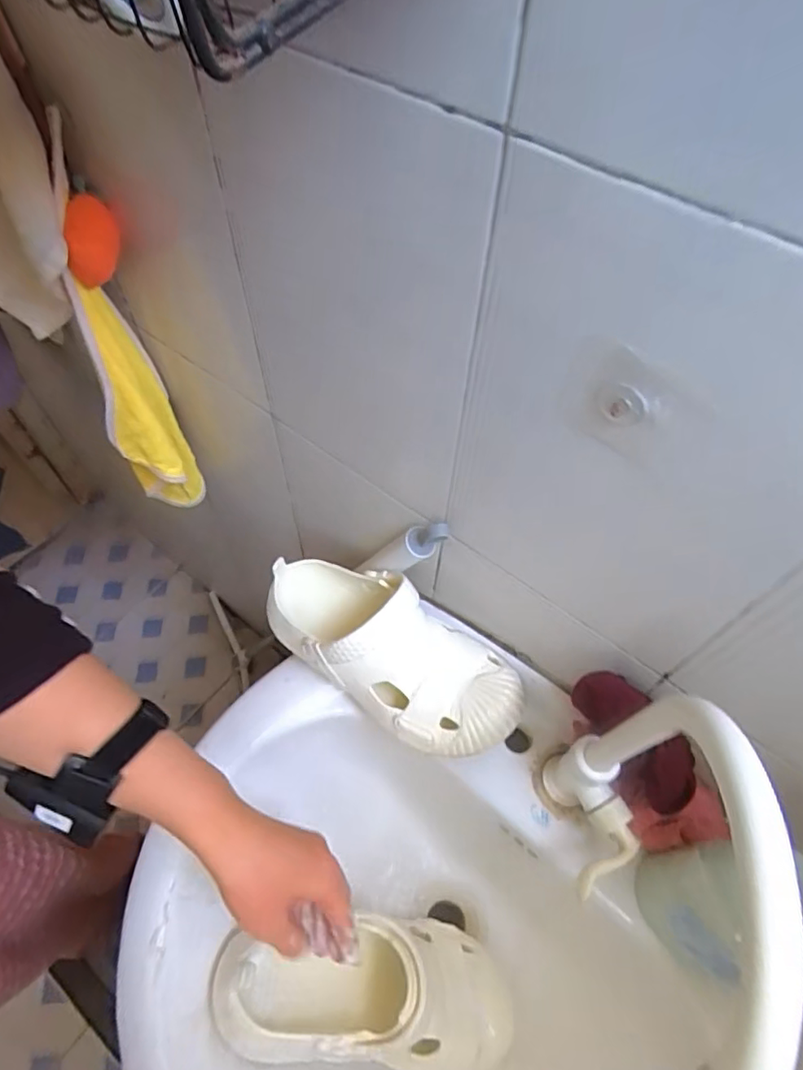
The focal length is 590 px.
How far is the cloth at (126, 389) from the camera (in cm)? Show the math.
Edges: (69, 272), (167, 504)
Physical span ≈ 27.6 cm
Apparent span = √((167 - 69)² + (504 - 272)²) = 252 px
Depth = focal length × physical span / apparent span = 590 × 27.6 / 252 = 64.6 cm
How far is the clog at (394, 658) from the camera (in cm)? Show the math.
Edges: (277, 559), (502, 741)
Physical span ≈ 25.8 cm
Apparent span = √((502 - 277)² + (741 - 559)²) = 289 px
Depth = focal length × physical span / apparent span = 590 × 25.8 / 289 = 52.7 cm
